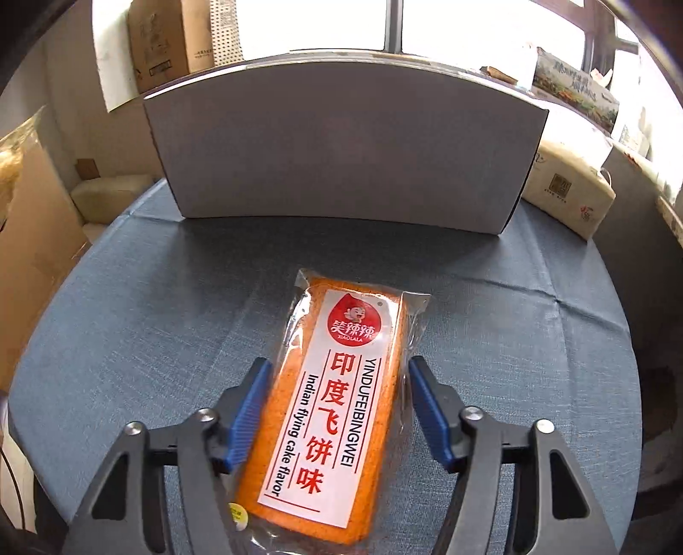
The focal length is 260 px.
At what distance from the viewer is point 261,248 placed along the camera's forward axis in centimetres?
17.9

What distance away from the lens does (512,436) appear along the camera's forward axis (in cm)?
6.3

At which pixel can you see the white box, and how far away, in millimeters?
(342, 162), 161 millimeters

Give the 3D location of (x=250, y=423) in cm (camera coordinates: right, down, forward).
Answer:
(-3.2, 4.7, 8.5)

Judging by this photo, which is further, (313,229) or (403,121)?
(313,229)

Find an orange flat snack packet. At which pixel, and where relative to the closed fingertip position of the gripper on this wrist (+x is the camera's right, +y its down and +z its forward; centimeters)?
[337, 397], offset (-0.1, 0.7, -2.4)

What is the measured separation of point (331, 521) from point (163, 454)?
0.215ft

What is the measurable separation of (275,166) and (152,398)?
0.552ft

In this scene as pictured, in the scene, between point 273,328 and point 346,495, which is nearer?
point 346,495

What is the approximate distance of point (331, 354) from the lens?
0.12 meters

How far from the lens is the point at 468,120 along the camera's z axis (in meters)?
0.12

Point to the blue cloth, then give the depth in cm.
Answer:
(150,308), 14.8 cm

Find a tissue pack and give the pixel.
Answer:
[568, 188]

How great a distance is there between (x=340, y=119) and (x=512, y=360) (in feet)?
0.58

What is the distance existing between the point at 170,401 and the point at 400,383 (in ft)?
0.39

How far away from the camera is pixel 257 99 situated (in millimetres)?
124

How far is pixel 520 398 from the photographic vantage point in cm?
11.1

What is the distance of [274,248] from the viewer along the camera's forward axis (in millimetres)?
179

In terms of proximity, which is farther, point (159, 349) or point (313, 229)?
point (313, 229)

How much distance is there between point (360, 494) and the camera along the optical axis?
0.08m

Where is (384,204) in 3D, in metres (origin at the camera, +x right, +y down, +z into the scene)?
(0.035, -0.068, 0.185)
